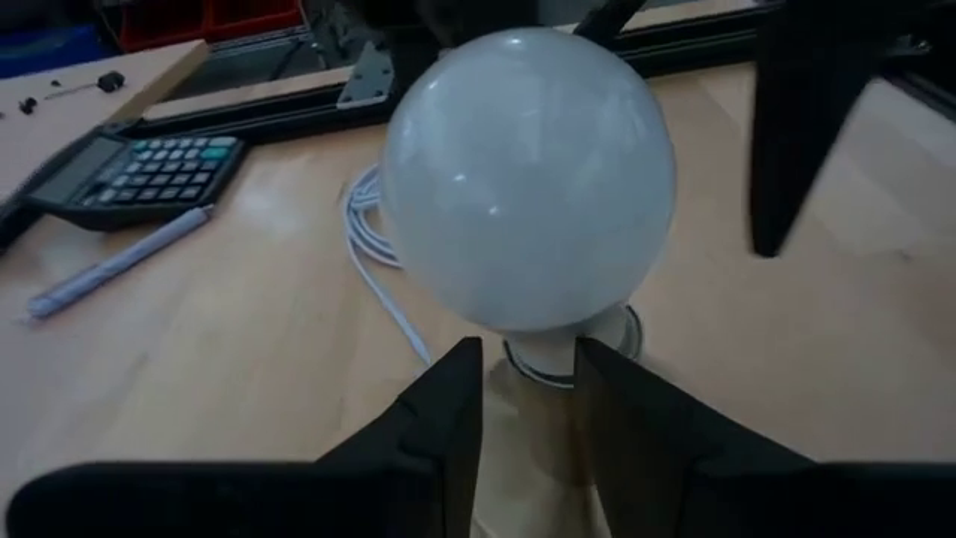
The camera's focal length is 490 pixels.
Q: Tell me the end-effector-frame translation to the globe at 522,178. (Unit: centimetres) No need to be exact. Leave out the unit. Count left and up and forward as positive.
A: 0, 4, -2
